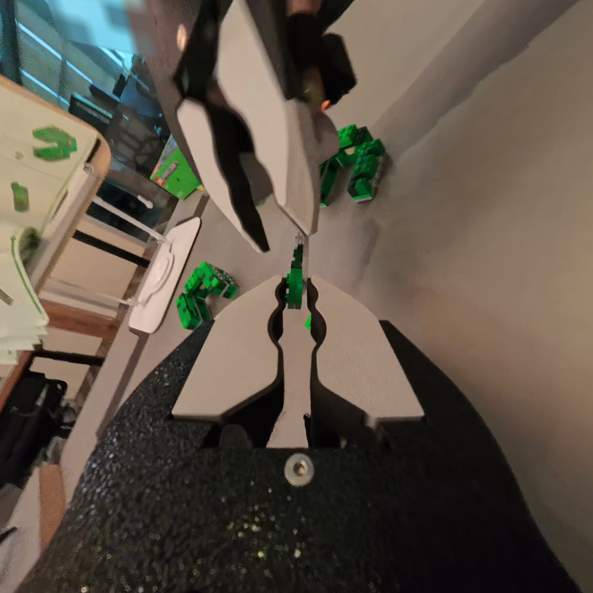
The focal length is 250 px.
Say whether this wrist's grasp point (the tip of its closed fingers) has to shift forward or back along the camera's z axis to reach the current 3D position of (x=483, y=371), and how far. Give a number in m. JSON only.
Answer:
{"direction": "back", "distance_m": 0.021}

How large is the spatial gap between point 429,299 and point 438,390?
3.74 inches

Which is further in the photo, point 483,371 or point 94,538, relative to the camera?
point 483,371

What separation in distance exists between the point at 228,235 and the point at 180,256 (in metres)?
0.142

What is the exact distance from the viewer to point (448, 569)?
0.038 metres

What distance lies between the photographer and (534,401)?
4.25 inches

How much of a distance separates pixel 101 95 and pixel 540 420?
6312 mm

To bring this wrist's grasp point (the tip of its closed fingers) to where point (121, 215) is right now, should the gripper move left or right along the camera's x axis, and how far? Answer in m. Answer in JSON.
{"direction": "left", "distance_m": 0.309}

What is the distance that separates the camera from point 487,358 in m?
0.124

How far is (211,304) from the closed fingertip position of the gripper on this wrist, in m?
0.213

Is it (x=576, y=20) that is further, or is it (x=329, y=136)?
(x=576, y=20)

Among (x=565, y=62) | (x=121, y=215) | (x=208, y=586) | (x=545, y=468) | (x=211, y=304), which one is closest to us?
(x=208, y=586)

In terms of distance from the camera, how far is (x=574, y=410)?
0.100 meters

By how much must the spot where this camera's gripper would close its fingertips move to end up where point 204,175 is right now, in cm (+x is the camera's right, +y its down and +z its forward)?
(-5.6, -6.4, 0.6)

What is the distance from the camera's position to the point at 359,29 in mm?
331

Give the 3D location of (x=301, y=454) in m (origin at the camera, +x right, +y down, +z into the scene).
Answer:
(0.001, 0.033, 0.052)

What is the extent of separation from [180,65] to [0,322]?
1.254 feet

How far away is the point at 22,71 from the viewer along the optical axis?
4041mm

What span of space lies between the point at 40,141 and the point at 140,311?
0.289 meters

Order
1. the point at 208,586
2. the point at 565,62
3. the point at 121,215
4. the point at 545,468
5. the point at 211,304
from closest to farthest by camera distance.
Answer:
the point at 208,586, the point at 545,468, the point at 565,62, the point at 211,304, the point at 121,215

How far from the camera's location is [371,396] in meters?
0.068

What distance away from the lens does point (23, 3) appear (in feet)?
12.692

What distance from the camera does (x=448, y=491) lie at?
0.154 feet

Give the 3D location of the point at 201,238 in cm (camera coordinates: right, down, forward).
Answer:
(-16.4, -10.0, 43.0)

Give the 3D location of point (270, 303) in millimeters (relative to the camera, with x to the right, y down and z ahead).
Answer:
(-11, 3, 105)

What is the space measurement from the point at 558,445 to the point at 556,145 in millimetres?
153

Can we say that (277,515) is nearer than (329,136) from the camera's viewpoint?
Yes
